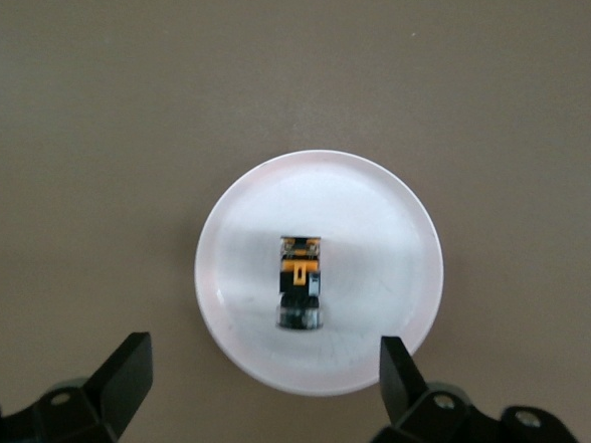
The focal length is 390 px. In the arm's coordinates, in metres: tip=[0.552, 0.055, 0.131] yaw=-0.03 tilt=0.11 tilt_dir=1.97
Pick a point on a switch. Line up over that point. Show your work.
Switch: at (301, 283)
Going straight down, the gripper lands at: (285, 284)
Gap right in the picture ≈ 0.011 m
Gap up in the picture ≈ 0.000 m
Picture right, in the arm's axes = (cos(yaw), sin(yaw)) = (cos(-0.03), sin(-0.03)) = (1.000, -0.030)
Picture up, in the arm's axes = (-sin(yaw), cos(yaw)) = (0.030, 1.000)
Move = gap right × picture right + gap up × picture up = 0.011 × (1.000, -0.030) + 0.000 × (0.030, 1.000) = (0.011, 0.000) m
Goal = tip + move = (0.552, 0.055) + (0.011, 0.000) = (0.563, 0.055) m
Length of the move = √(0.011² + 0.000²) = 0.011 m
Lined up before moving (within 0.02 m)? 0.011 < 0.02, so yes
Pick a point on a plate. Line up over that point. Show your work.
Plate: at (373, 221)
Going straight down, the gripper lands at: (285, 284)
Gap right in the picture ≈ 0.066 m
Gap up in the picture ≈ 0.042 m
Picture right, in the arm's axes = (cos(yaw), sin(yaw)) = (cos(-0.03), sin(-0.03)) = (1.000, -0.030)
Picture up, in the arm's axes = (-sin(yaw), cos(yaw)) = (0.030, 1.000)
Move = gap right × picture right + gap up × picture up = 0.066 × (1.000, -0.030) + 0.042 × (0.030, 1.000) = (0.067, 0.040) m
Goal = tip + move = (0.552, 0.055) + (0.067, 0.040) = (0.619, 0.095) m
Length of the move = √(0.067² + 0.040²) = 0.078 m
Lined up before moving (within 0.02 m)? 0.078 ≥ 0.02, so no
